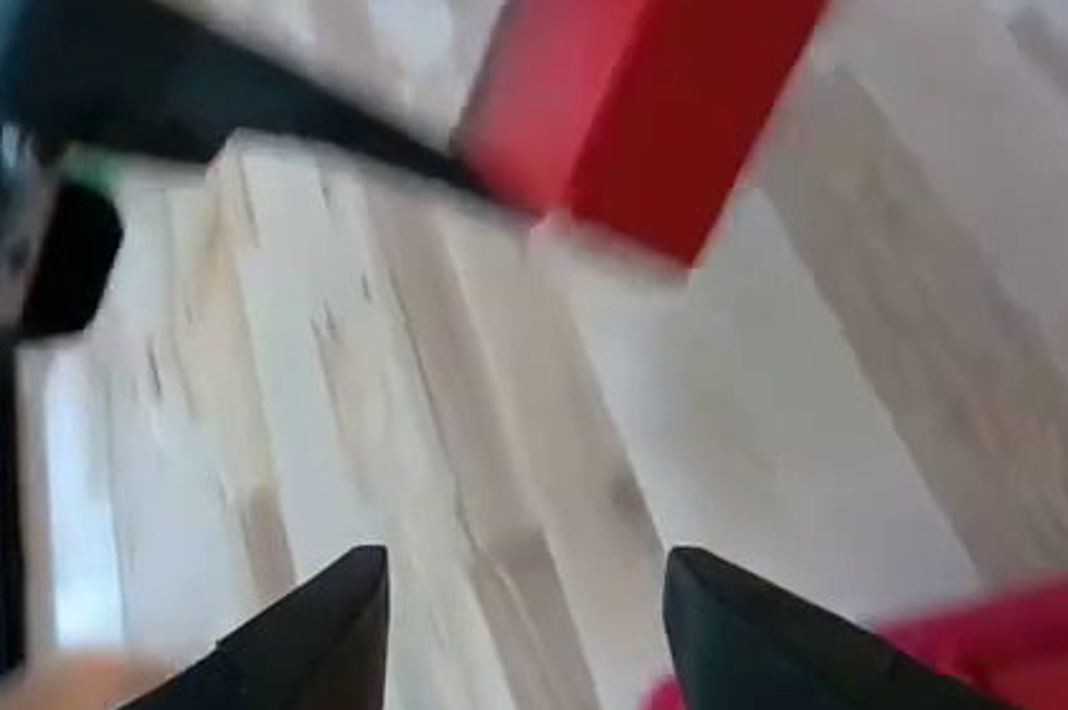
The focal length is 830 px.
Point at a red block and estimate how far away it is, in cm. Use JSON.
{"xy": [638, 72], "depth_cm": 10.8}
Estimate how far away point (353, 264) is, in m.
0.424
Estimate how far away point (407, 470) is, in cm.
37.4
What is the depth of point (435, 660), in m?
0.343
